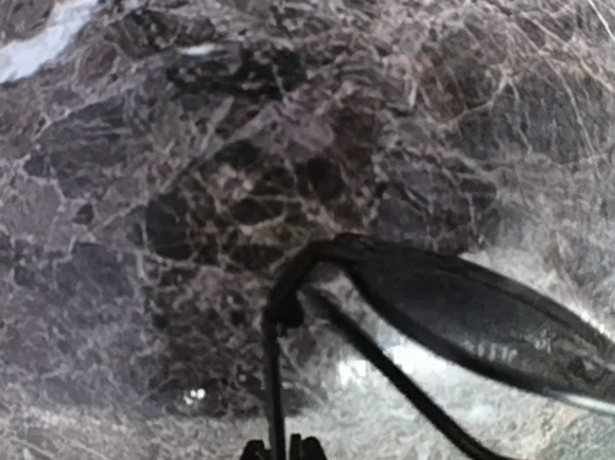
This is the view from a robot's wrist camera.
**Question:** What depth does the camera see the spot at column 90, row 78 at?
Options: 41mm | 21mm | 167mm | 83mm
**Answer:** 83mm

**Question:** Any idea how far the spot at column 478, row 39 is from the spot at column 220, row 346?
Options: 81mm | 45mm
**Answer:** 81mm

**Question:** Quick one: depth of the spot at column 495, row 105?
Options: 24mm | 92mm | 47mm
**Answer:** 92mm

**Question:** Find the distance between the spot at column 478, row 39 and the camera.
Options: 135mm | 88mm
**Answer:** 88mm

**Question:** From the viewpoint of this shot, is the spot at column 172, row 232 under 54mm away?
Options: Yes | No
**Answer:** No

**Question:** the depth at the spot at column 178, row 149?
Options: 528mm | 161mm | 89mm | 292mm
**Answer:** 89mm

